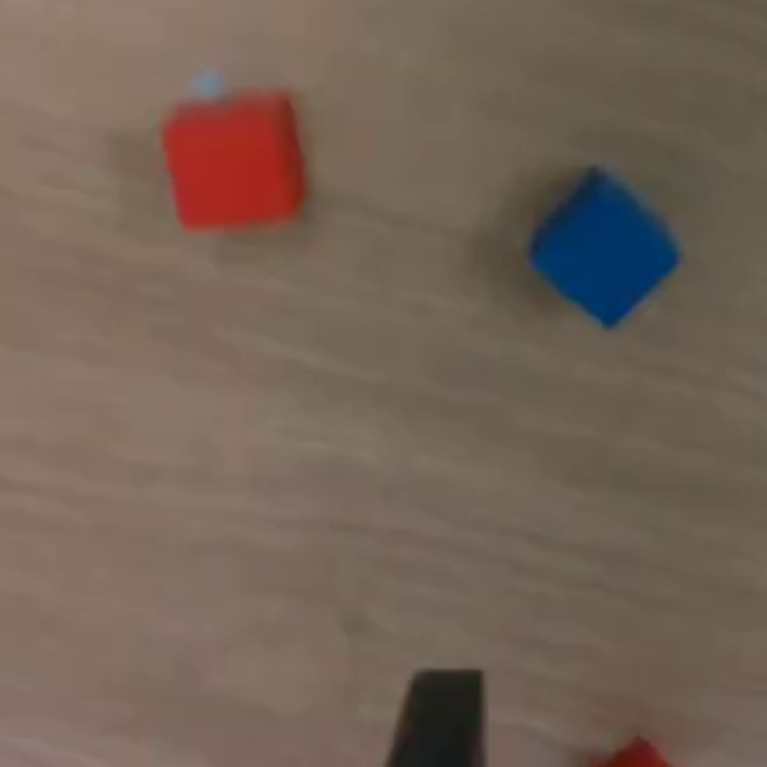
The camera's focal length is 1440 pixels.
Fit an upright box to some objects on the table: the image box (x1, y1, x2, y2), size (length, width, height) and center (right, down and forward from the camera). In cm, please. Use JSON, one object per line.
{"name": "red cube", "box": [163, 92, 307, 231], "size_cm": [2.8, 2.8, 2.7], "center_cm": [-3.1, -5.4, 33.9]}

